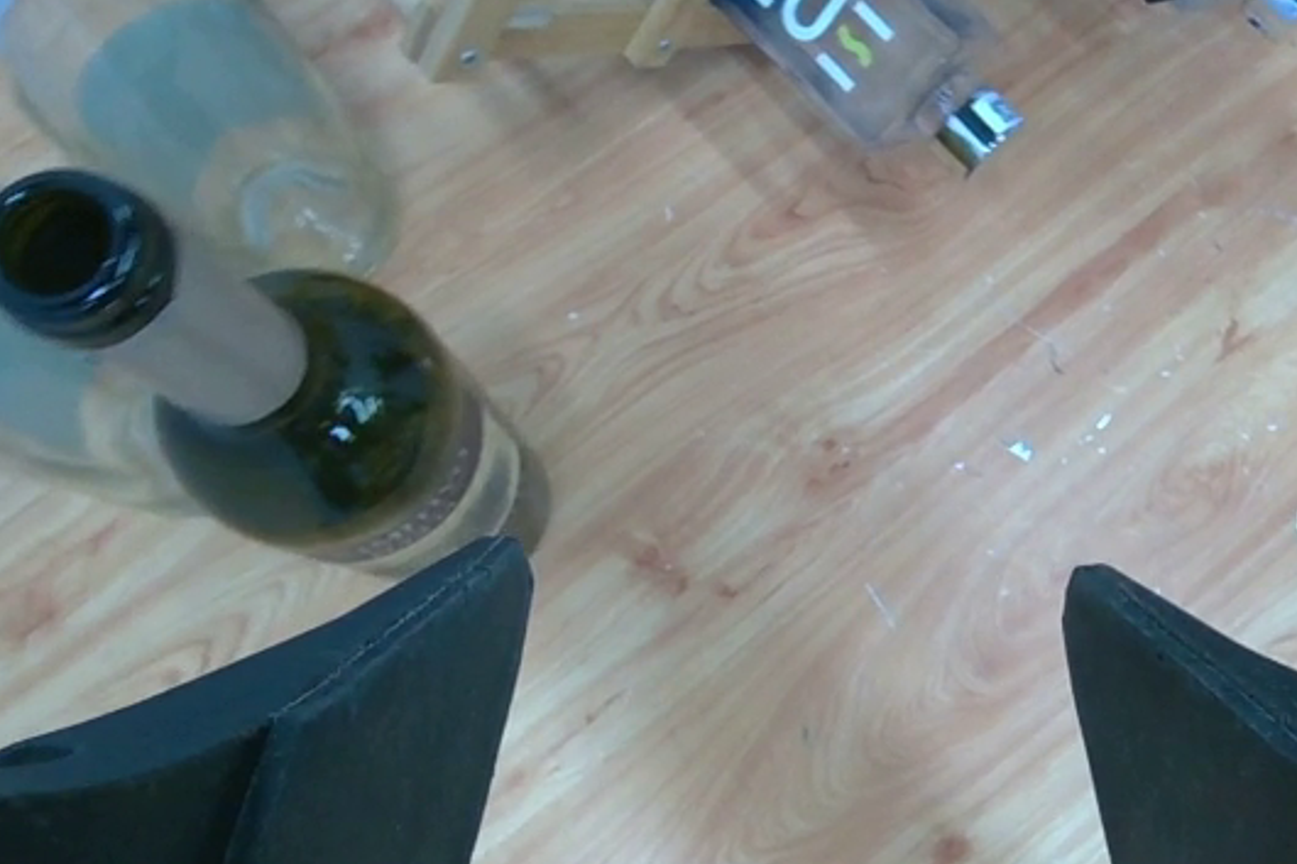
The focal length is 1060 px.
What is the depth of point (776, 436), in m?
0.467
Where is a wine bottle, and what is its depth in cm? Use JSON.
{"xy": [341, 444], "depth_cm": 25.5}
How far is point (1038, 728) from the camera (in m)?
0.449
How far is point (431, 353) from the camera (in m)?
0.278
